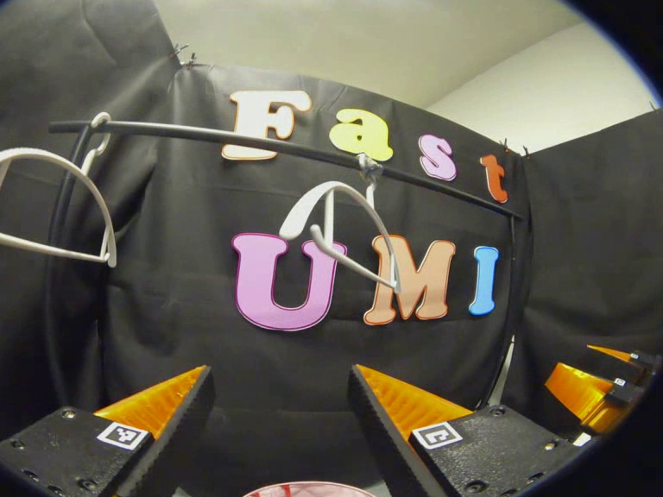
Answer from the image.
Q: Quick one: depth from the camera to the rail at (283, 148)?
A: about 30.7 centimetres
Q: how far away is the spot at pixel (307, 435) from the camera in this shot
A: about 63.4 centimetres
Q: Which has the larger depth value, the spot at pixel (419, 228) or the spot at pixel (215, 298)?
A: the spot at pixel (419, 228)
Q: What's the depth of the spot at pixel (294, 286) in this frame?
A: about 74.2 centimetres
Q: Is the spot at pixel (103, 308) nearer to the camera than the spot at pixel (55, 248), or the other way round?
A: the spot at pixel (55, 248)
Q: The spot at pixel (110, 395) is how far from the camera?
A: about 43.4 centimetres
